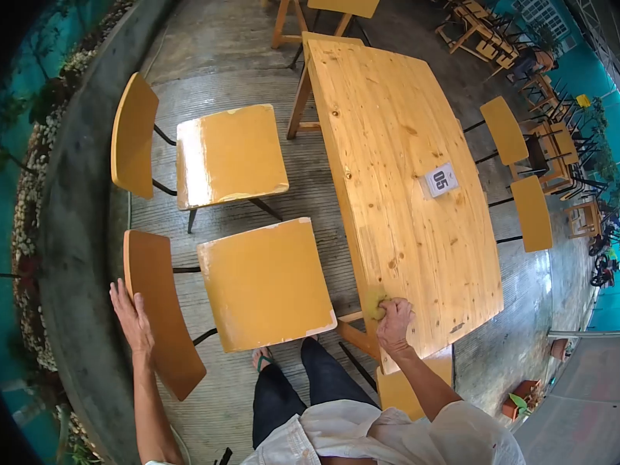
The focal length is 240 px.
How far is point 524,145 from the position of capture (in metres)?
0.825

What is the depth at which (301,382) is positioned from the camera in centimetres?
116.7

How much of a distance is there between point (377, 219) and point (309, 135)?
104.3 cm

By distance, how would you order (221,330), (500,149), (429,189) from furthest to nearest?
(500,149)
(221,330)
(429,189)

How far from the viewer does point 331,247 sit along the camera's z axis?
4.492ft

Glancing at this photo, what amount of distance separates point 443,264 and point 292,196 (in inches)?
36.72

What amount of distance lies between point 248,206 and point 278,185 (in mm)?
454

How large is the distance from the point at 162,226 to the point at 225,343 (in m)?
0.795

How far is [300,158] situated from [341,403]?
1.329m

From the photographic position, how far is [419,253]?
24.79 inches

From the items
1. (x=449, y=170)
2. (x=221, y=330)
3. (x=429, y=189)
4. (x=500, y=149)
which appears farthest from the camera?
(x=500, y=149)

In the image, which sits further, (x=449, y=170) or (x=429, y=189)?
(x=429, y=189)

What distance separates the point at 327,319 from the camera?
0.832 m

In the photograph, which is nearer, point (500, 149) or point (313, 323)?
point (313, 323)

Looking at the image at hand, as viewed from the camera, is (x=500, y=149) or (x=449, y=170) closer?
(x=449, y=170)

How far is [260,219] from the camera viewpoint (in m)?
1.250

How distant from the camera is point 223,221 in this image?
49.16 inches

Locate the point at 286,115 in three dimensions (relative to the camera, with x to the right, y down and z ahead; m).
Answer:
(-0.168, -0.781, 1.464)

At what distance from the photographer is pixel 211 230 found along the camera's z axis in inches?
48.27

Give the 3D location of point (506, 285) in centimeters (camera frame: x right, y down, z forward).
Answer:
(184.5, 50.3, 164.2)

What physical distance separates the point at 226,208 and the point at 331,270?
69.7cm

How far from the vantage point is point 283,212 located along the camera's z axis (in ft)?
4.272

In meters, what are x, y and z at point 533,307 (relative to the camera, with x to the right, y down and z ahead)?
(2.586, 0.879, 1.759)
